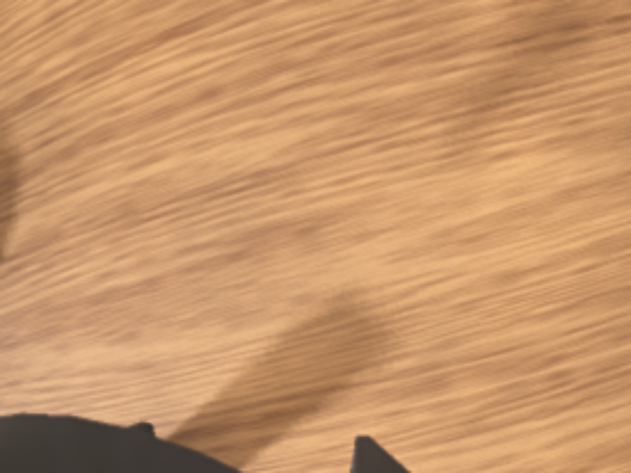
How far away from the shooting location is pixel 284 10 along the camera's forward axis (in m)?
0.146

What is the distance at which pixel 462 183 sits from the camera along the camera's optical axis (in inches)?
5.74

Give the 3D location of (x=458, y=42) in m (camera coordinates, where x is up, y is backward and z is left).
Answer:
(0.049, -0.140, -0.035)

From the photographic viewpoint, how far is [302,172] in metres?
0.152

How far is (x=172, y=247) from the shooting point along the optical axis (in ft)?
0.533

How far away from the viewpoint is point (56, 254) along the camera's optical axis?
170 millimetres

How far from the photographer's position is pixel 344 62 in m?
0.146

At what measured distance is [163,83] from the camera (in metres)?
0.155

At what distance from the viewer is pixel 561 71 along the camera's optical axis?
0.447ft

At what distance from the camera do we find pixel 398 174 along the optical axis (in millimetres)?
148
